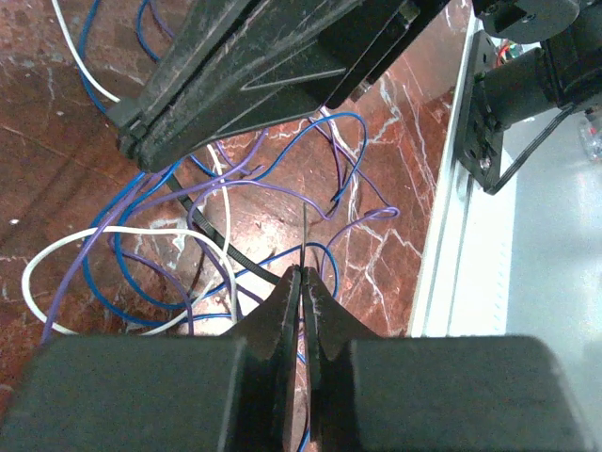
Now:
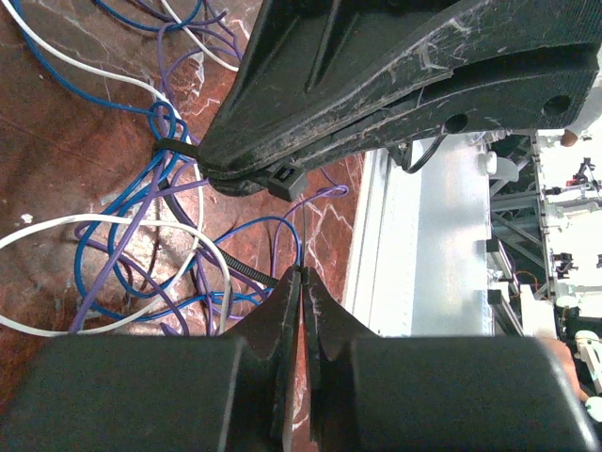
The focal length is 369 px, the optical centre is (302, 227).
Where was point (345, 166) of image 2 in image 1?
[412, 189]
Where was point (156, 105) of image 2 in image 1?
hidden
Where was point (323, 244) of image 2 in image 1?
[383, 270]
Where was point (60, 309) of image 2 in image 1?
[108, 318]
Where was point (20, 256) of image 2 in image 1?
[78, 272]
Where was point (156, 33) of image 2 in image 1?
hidden
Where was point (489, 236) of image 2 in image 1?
out of view
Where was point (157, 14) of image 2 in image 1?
hidden
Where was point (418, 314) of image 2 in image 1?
hidden
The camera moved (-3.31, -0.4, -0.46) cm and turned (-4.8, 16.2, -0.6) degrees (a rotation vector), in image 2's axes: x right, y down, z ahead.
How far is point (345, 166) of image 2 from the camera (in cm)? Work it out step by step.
Match in image 1: (412, 189)
Lens distortion: small
Corrected for the turn = (412, 189) rotated by (4.8, -16.2, 0.6) degrees = (306, 160)
Disparity in x = 306 - 345 = -39 px
Pixels from centre = 306 - 302 = 4 px
Depth = (focal length × move right - pixels from centre × move ahead) / disparity = (369 × (-3.31) - 4 × (-0.46)) / (-39) = (-1221.39 - (-1.84)) / (-39) = -1219.55 / (-39) = 31.3 cm
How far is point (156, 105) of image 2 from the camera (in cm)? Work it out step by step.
Match in image 1: hidden, so can't triangulate
Depth ≈ 16.9 cm
